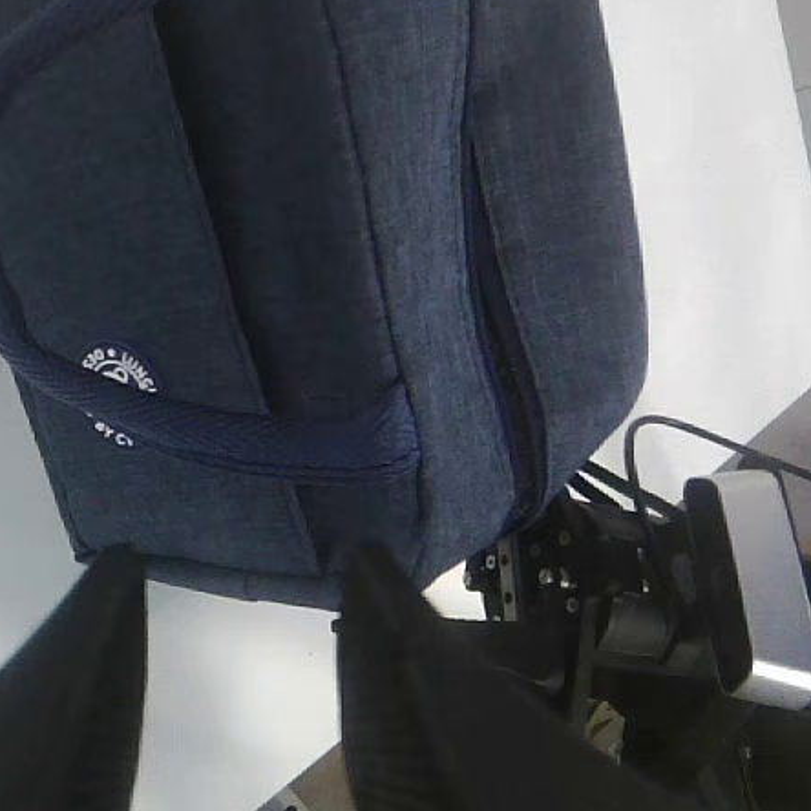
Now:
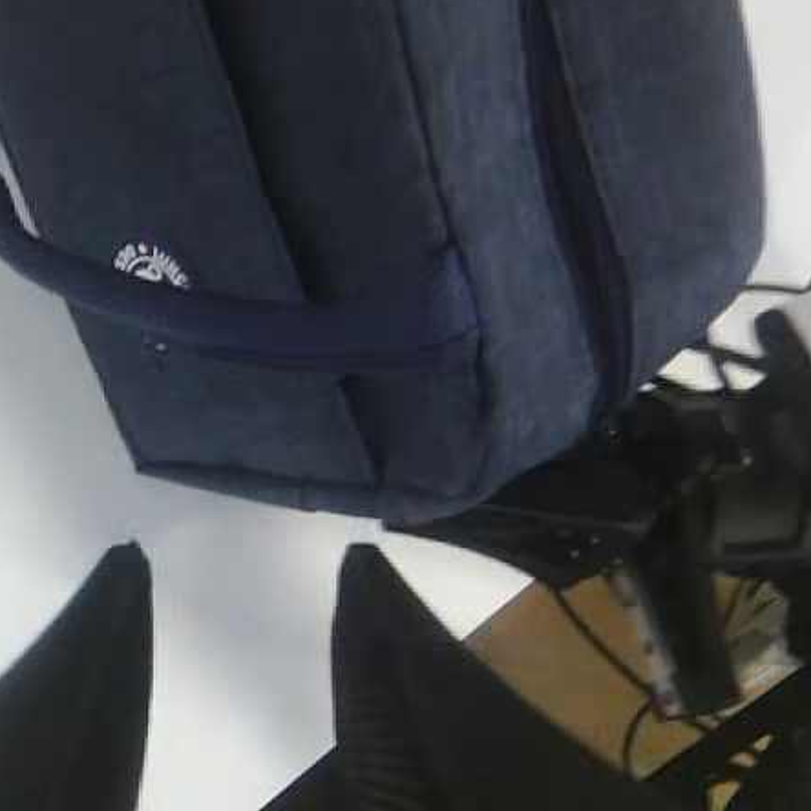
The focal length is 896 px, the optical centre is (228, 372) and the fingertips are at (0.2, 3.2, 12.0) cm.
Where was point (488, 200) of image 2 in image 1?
[431, 340]
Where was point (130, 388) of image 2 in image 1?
[83, 478]
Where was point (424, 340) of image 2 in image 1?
[374, 460]
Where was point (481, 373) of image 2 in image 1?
[420, 488]
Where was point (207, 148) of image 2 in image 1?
[184, 271]
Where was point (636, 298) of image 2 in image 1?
[550, 427]
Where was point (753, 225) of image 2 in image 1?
[639, 365]
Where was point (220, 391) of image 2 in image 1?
[177, 488]
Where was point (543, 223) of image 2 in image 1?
[474, 358]
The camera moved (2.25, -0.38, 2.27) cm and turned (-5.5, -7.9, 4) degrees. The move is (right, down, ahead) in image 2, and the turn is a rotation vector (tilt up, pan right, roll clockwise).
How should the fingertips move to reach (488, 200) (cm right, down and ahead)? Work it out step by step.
Match in image 1: (431, 340)
Lens distortion: small
With the camera's turn undone = (431, 340) rotated by (5.5, 7.9, -4) degrees = (562, 231)
Parallax in x = 562 - 488 = 74 px
Pixels from centre = 562 - 228 = 334 px
Depth = (focal length * move right - pixels from centre * move ahead) / parallax = (896 * 2.25 - 334 * 2.27) / 74 = (2016 - 758.18) / 74 = 1257.82 / 74 = 17.0 cm
Right of the camera = (x - centre x) * depth / focal length = (488 - 228) * 17.0 / 896 = 4.9 cm
Down from the camera = (y - centre y) * depth / focal length = (200 - 372) * 17.0 / 896 = -3.3 cm
From the fingertips = (right, down, depth) - fingertips = (4.9, -3.3, 17.0) - (0.2, 3.2, 12.0) = (4.7, -6.5, 5.0) cm
If I closed now, would that point be between the fingertips? no
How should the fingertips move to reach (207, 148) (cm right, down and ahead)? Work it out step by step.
Match in image 1: (184, 271)
Lens distortion: small
With the camera's turn undone = (184, 271) rotated by (5.5, 7.9, -4) degrees = (298, 181)
Parallax in x = 298 - 207 = 91 px
Pixels from centre = 298 - 228 = 70 px
Depth = (focal length * move right - pixels from centre * move ahead) / parallax = (896 * 2.25 - 70 * 2.27) / 91 = (2016 - 158.9) / 91 = 1857.1 / 91 = 20.4 cm
Right of the camera = (x - centre x) * depth / focal length = (207 - 228) * 20.4 / 896 = -0.5 cm
Down from the camera = (y - centre y) * depth / focal length = (148 - 372) * 20.4 / 896 = -5.1 cm
From the fingertips = (right, down, depth) - fingertips = (-0.5, -5.1, 20.4) - (0.2, 3.2, 12.0) = (-0.7, -8.3, 8.4) cm
If I closed now, would that point be between the fingertips? no
